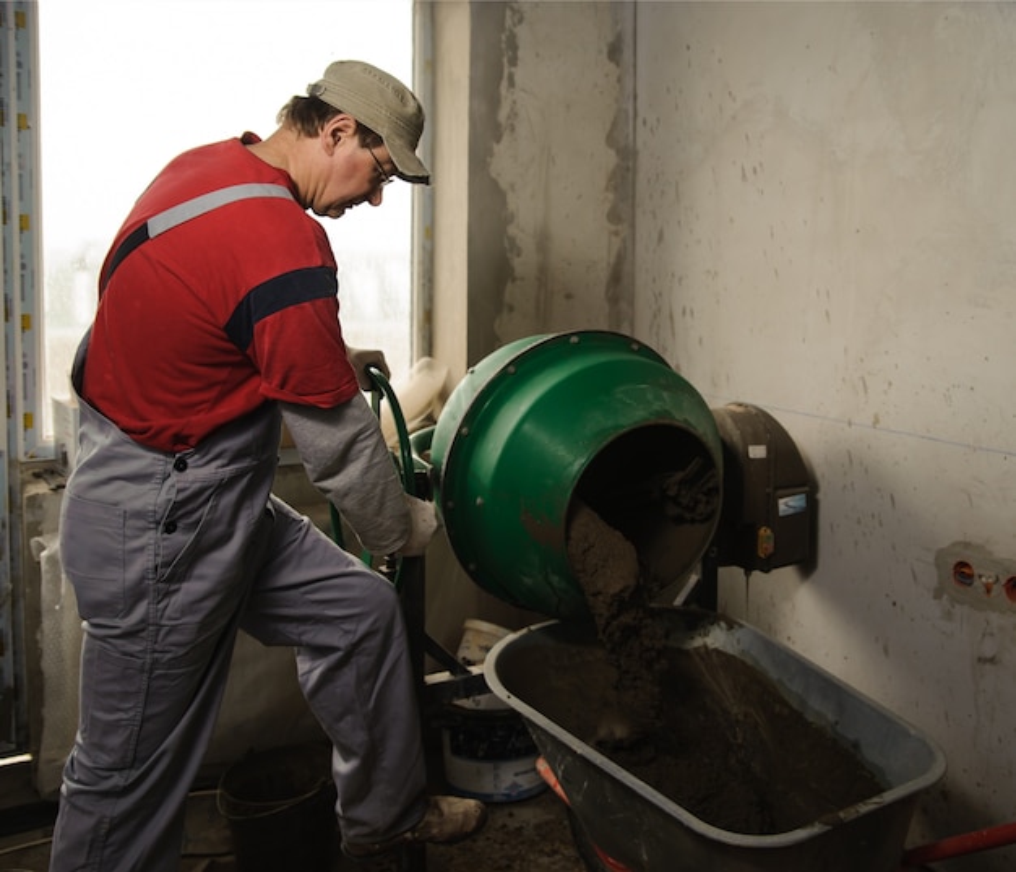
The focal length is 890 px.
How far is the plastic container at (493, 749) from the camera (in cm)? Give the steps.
Edges: (490, 694), (490, 803)
Actual size ≈ 26.5 cm
Size in pixels = 803 - 694 = 109 px
Depth = focal length × actual size / size in pixels = 890 × 26.5 / 109 = 216.4 cm
